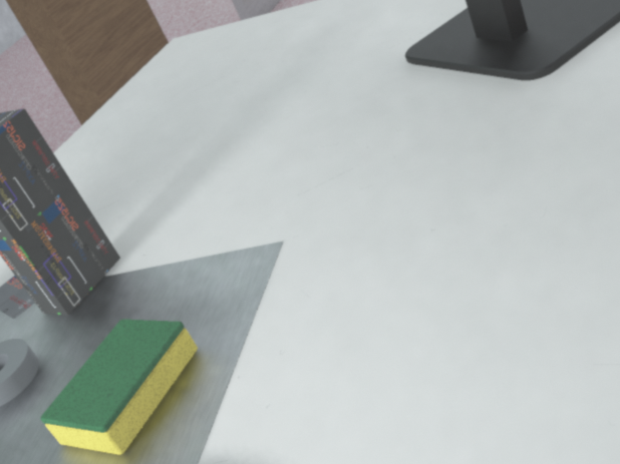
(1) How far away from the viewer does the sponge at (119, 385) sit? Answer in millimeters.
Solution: 591
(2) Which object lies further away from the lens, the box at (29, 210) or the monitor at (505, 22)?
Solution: monitor
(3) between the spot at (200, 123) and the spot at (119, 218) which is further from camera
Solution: spot at (200, 123)
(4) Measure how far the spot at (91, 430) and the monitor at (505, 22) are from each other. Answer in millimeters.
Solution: 586
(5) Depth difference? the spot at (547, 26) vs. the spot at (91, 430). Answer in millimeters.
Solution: 291
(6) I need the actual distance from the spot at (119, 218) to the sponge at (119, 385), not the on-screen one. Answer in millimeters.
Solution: 348
